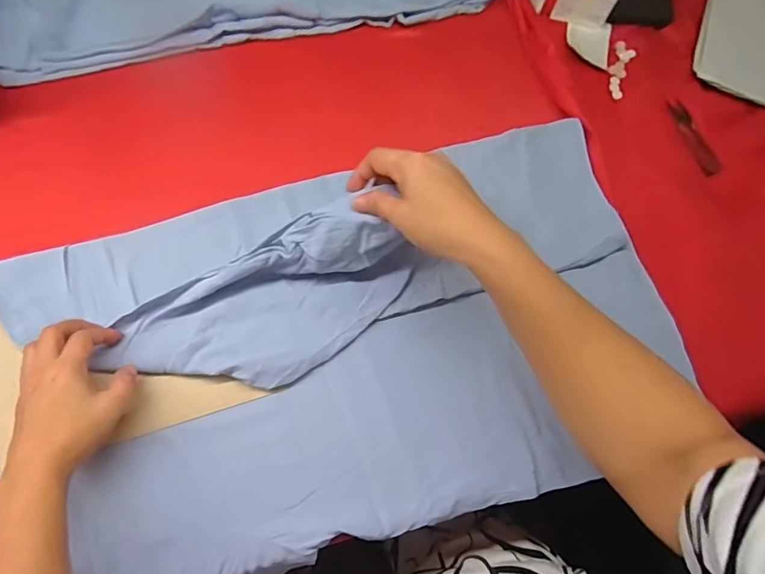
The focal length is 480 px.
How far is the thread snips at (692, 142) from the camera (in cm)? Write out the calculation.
Endpoints: (672, 102), (716, 175)
Actual size ≈ 9.6 cm
Apparent size = √((716 - 672)² + (175 - 102)²) = 85 px
Depth = focal length · actual size / apparent size = 480 · 9.6 / 85 = 54.2 cm
